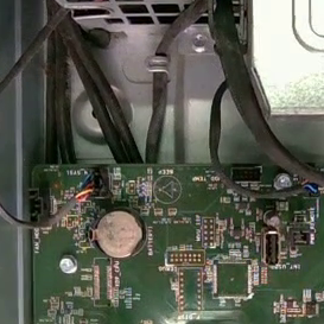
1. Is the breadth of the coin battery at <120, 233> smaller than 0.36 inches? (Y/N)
N.
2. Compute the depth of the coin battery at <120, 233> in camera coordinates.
That's 200 millimeters.
